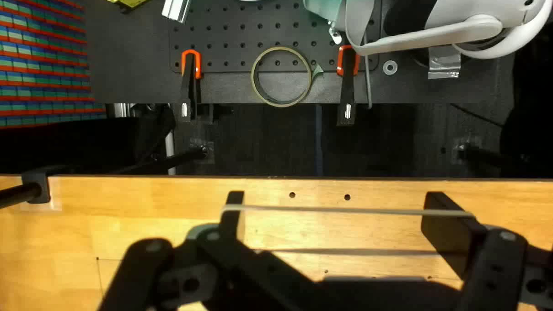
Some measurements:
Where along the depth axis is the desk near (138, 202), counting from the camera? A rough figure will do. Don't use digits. Twenty-one inches.
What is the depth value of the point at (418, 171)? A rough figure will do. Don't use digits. Fifty-two inches.
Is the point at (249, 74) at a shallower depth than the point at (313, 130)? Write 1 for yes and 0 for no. 1
